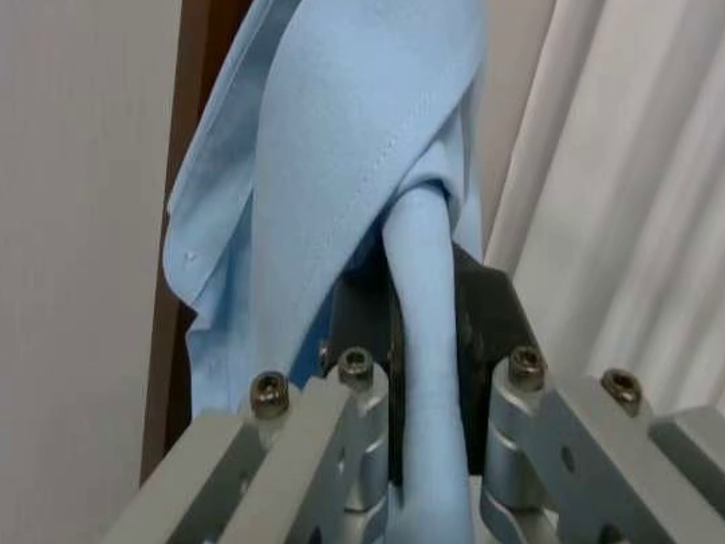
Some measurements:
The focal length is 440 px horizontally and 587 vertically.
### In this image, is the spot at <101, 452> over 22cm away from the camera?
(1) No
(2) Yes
2

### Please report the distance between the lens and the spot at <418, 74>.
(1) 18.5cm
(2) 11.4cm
2

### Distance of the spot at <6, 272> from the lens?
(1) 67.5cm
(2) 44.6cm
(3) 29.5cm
3

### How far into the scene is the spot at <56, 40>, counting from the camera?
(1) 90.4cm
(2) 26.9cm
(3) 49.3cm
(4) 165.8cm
2

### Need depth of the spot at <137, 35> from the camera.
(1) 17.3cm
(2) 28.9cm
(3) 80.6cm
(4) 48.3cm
2

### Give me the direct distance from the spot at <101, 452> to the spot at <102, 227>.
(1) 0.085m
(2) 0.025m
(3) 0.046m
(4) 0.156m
4

